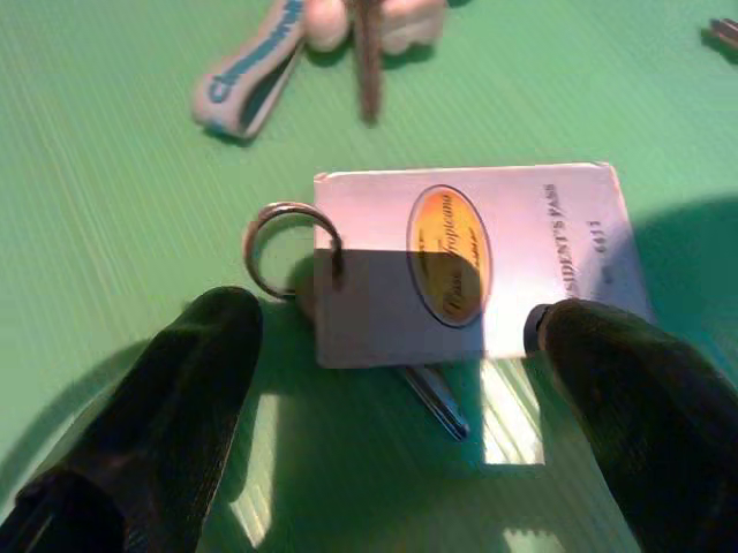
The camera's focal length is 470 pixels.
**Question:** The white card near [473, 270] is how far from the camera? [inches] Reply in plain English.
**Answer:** It's about 4.4in away.

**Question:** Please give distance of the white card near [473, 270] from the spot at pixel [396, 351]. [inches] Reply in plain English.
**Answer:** My estimate is 1.0in.

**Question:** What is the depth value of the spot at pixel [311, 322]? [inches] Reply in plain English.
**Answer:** 4.4in, roughly.

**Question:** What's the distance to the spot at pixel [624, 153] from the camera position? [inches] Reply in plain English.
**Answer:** Looks like 4.8in.

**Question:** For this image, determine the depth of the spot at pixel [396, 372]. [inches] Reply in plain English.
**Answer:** It's 4.3in away.

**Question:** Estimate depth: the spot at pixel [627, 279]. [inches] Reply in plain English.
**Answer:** It's roughly 4.4in from the lens.

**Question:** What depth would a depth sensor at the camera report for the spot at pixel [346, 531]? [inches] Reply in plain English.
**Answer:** 4.0in.

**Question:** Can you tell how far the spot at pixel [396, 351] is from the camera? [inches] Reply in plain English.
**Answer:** About 4.1in.

